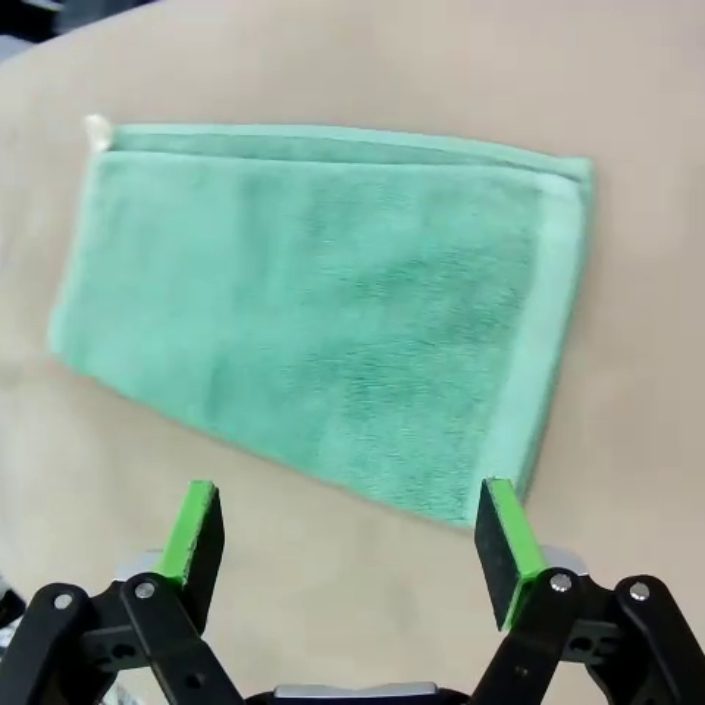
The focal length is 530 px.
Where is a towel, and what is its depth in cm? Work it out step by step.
Position in the image: (329, 301)
Endpoints: (276, 457), (357, 129)
Apparent size = sqrt((357 - 276)^2 + (457 - 129)^2) = 338 px
Physical size ≈ 18.6 cm
Depth = focal length * physical size / apparent size = 530 * 18.6 / 338 = 29.2 cm
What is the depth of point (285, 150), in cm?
28.2
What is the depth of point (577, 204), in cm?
21.1
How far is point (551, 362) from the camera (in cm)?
22.5
